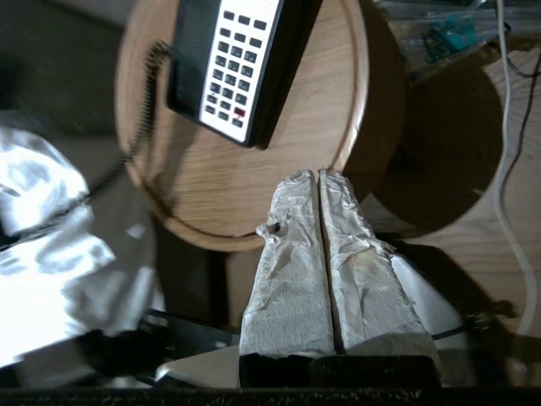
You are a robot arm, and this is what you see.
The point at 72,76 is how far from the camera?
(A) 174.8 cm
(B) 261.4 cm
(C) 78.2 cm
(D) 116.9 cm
C

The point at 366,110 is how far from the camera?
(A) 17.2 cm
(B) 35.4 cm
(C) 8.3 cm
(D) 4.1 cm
B

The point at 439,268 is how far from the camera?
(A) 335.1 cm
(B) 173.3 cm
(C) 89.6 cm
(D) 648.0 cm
C

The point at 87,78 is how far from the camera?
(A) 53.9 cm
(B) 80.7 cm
B

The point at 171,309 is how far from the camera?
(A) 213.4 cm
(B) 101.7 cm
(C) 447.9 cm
B

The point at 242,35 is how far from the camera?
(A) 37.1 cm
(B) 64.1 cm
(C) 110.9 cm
A

